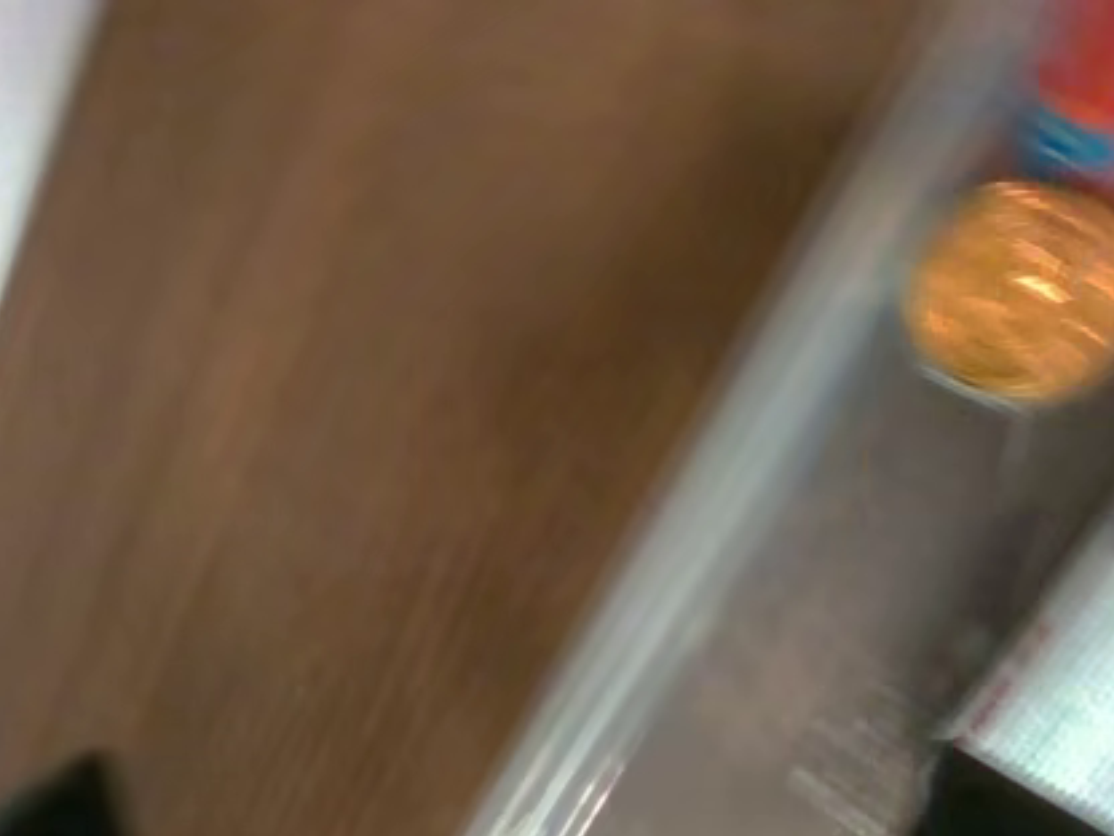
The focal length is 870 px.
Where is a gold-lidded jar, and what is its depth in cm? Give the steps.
Position in the image: (1035, 296)
Endpoints: (985, 395), (1084, 196)
Size in the image = sqrt((1084 - 985)**2 + (395 - 196)**2) = 222 px
Real size ~ 4.1 cm
Distance = focal length * real size / size in the image = 870 * 4.1 / 222 = 16.1 cm
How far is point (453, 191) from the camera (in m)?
0.279
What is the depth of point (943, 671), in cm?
22.5
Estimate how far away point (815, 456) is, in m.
0.236
